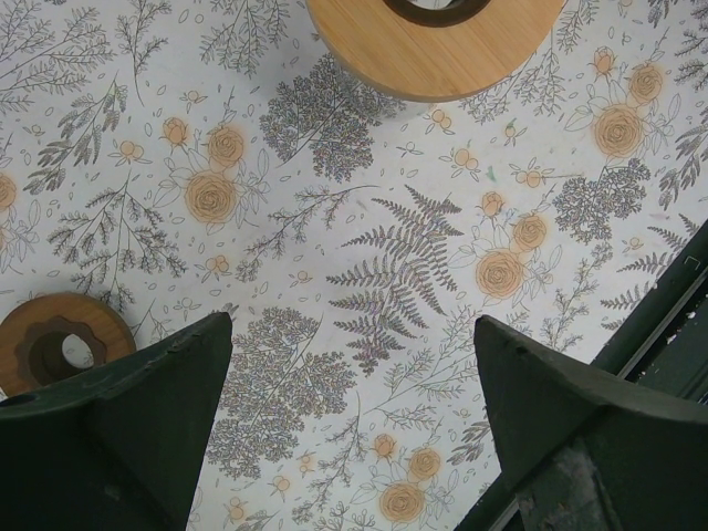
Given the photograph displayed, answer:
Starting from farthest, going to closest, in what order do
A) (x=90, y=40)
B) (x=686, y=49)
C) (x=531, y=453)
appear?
1. (x=686, y=49)
2. (x=90, y=40)
3. (x=531, y=453)

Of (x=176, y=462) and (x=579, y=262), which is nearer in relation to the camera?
(x=176, y=462)

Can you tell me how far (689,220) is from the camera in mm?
354

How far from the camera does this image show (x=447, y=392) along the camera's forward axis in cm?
36.3

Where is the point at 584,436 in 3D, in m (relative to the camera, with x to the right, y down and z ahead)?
(0.042, 0.030, 0.077)

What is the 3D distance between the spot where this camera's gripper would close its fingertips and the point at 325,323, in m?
0.204

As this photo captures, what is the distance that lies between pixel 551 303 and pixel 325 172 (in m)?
0.214

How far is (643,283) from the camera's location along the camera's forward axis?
14.15 inches

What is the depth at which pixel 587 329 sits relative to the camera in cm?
36.2

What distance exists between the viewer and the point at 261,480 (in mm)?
365

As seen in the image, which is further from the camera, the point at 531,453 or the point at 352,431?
the point at 352,431

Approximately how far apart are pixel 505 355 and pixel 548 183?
0.270 m

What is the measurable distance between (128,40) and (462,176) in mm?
271

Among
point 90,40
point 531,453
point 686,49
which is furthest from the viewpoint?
point 686,49

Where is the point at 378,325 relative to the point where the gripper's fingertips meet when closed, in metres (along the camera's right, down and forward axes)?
(0.021, 0.027, 0.203)

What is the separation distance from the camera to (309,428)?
0.361 meters

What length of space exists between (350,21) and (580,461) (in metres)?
0.183

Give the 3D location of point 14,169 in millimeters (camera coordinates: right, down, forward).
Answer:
(-258, -76, 323)

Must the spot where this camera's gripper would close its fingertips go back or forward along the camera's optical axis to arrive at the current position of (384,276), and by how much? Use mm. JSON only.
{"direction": "forward", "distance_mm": 198}

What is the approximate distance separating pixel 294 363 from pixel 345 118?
0.198 meters

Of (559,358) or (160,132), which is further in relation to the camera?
(160,132)

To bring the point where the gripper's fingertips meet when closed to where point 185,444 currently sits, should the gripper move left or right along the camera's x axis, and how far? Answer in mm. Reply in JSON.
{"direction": "left", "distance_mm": 42}

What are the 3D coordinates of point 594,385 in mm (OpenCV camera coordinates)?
(47, 23, 85)

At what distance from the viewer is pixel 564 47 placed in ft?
1.087

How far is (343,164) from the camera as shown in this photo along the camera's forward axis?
335mm

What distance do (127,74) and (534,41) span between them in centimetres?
28.4

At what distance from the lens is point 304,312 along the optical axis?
0.348 meters
